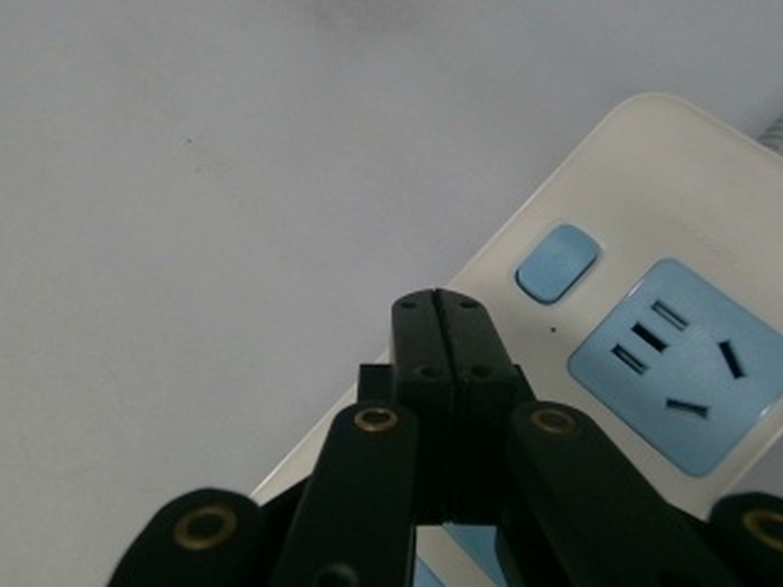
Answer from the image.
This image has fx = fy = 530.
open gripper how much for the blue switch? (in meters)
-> 0.012 m
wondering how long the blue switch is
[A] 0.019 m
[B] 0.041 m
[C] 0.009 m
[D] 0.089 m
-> A
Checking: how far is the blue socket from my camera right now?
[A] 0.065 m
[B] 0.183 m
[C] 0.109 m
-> C
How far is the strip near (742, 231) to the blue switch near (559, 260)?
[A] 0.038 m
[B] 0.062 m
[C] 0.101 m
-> A
